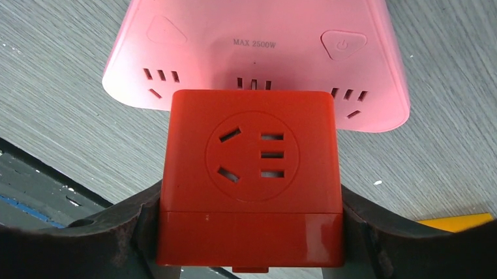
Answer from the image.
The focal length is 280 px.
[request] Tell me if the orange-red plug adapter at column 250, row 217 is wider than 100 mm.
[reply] Nope
